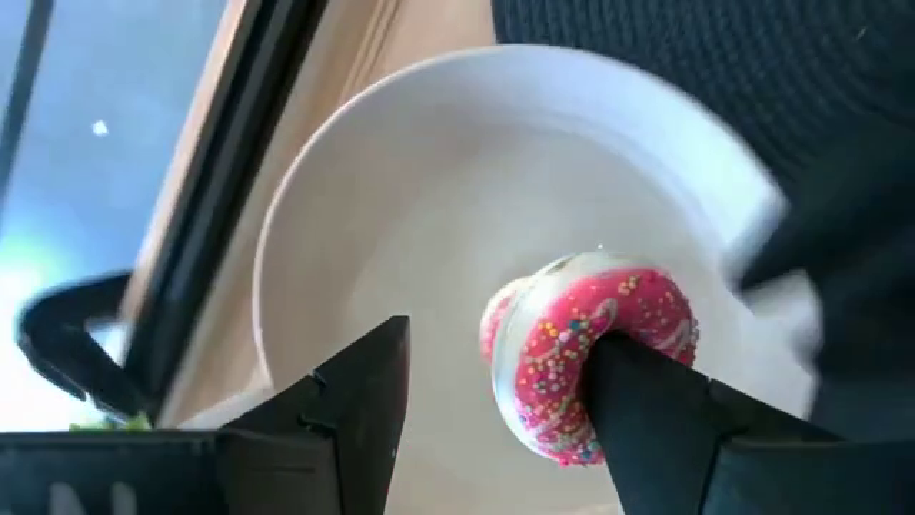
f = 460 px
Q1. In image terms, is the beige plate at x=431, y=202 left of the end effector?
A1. Yes.

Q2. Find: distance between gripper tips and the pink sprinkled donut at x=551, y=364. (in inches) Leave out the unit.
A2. 1.0

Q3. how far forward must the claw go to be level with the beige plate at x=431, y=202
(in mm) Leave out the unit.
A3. 79

